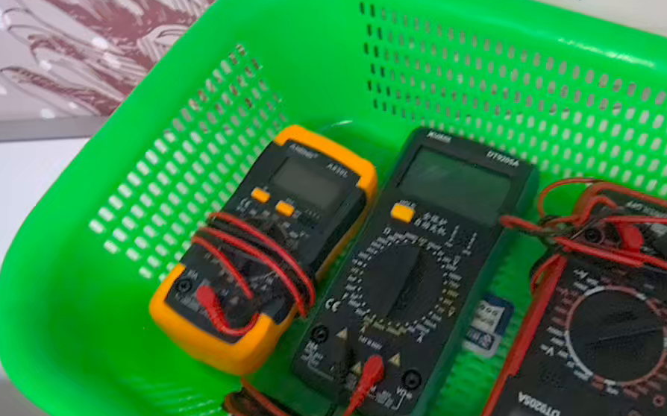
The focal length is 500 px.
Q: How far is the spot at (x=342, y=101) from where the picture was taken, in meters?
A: about 0.363 meters
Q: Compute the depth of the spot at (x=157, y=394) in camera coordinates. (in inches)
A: about 9.5 inches
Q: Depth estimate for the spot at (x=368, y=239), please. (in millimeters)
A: about 291 millimeters
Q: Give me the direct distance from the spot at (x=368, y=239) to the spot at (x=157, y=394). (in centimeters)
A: about 13.0 centimeters
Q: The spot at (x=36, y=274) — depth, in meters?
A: about 0.255 meters
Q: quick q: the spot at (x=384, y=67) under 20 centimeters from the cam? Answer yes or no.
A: no
